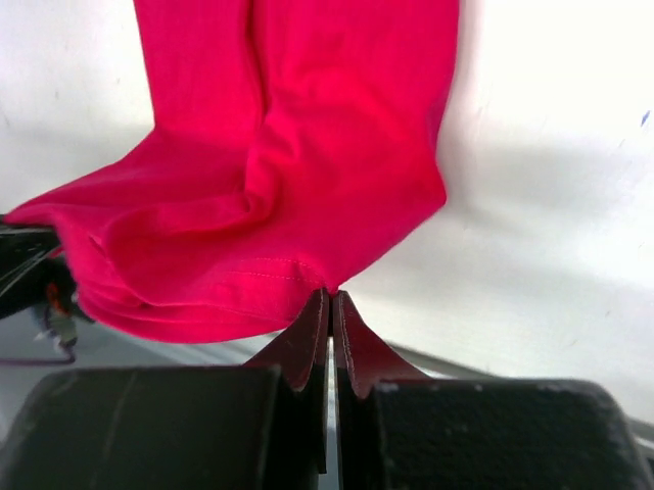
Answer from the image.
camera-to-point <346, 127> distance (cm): 23.3
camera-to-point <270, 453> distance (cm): 3.7
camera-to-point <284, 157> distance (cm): 24.5
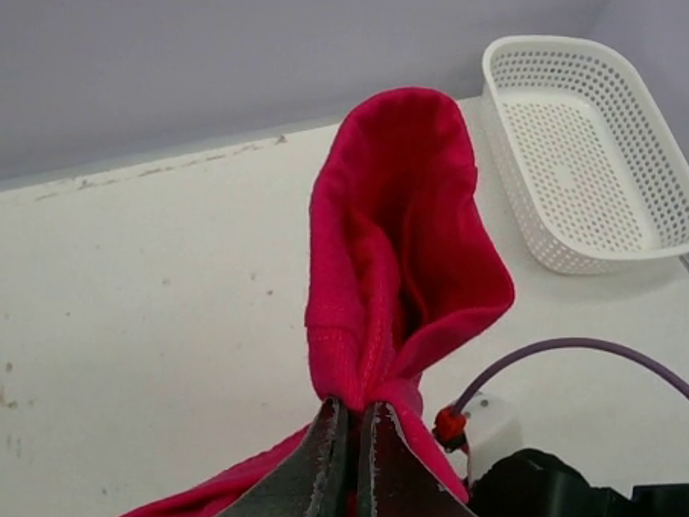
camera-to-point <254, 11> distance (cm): 64.3
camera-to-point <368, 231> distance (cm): 16.2
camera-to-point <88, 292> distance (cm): 62.4
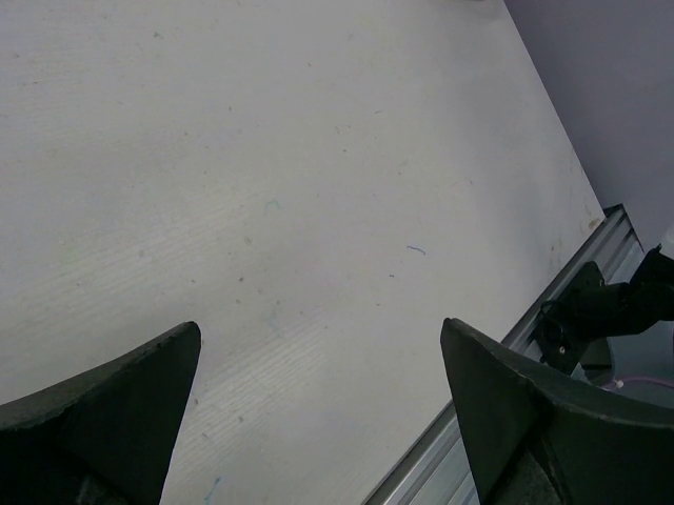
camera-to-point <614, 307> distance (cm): 46.0
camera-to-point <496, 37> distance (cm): 59.8
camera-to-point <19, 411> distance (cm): 7.3
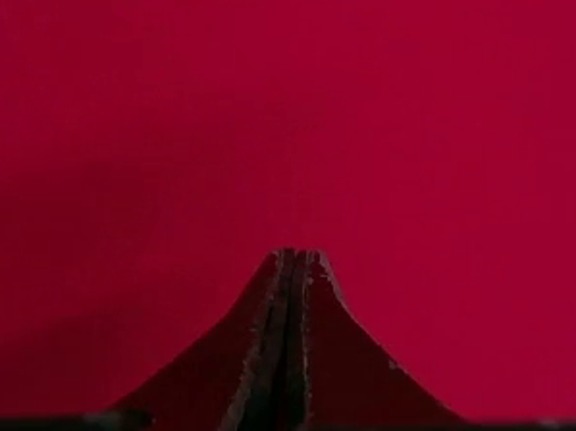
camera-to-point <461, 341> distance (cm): 24.9
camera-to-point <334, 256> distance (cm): 22.6
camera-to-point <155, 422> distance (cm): 7.5
